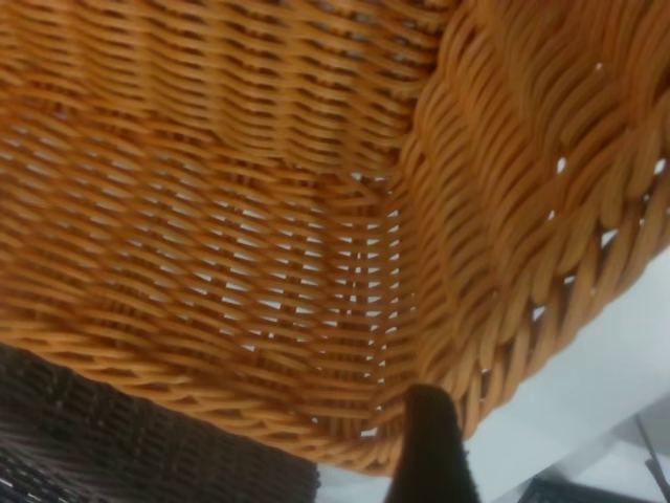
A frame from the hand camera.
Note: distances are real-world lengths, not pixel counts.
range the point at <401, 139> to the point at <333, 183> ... 33 millimetres
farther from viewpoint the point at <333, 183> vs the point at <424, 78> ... the point at <333, 183>
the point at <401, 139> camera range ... 230 millimetres
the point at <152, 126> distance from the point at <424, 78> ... 105 millimetres
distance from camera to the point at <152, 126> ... 245 millimetres
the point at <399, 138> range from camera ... 230 millimetres
